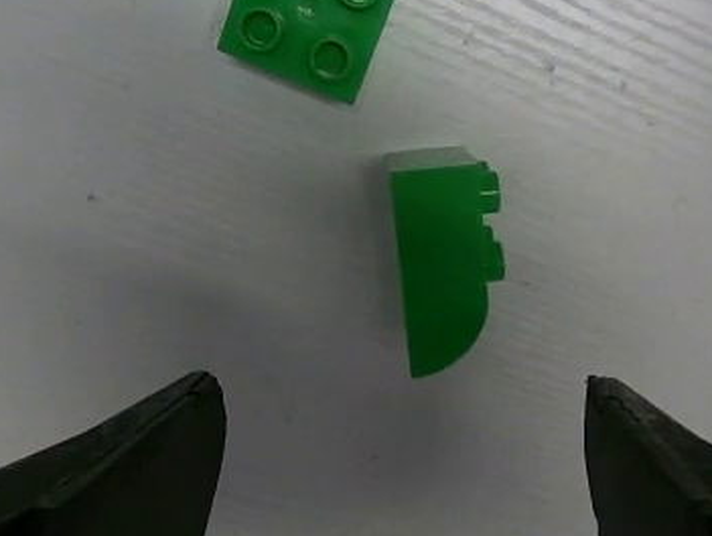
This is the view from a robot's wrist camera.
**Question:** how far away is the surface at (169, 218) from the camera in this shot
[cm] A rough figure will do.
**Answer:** 21 centimetres

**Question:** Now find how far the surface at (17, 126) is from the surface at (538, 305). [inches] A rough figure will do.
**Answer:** 5 inches

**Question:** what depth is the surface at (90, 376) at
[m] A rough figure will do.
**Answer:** 0.22 metres

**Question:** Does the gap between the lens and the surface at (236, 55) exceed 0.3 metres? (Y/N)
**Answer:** N

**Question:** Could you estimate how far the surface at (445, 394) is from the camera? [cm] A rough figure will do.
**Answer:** 22 centimetres

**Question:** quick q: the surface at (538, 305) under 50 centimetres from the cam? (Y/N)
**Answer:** Y

